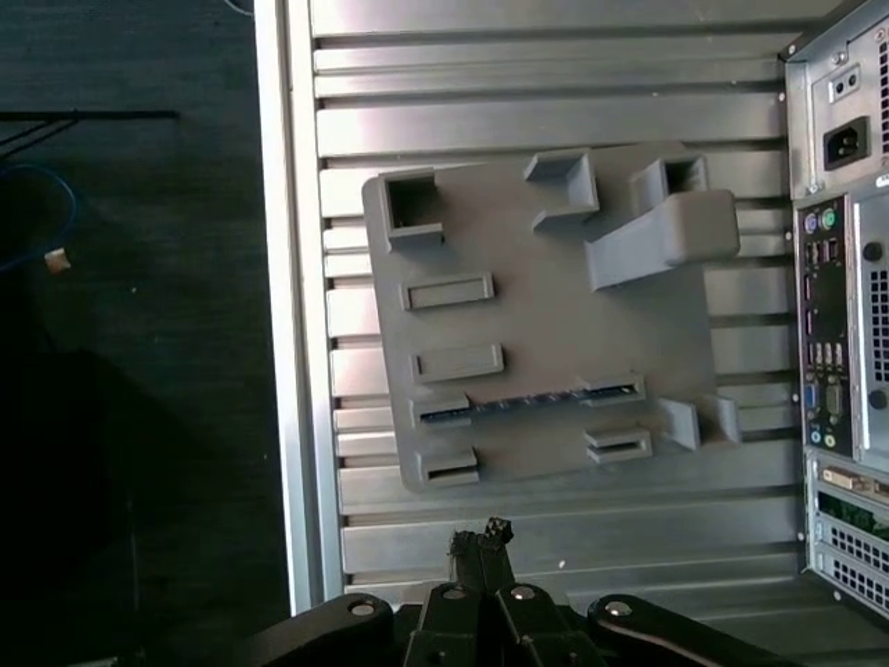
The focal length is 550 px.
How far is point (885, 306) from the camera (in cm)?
29.7
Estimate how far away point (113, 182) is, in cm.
119.2
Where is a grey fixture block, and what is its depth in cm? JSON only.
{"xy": [689, 228], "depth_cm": 22.4}
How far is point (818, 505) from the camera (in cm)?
35.1
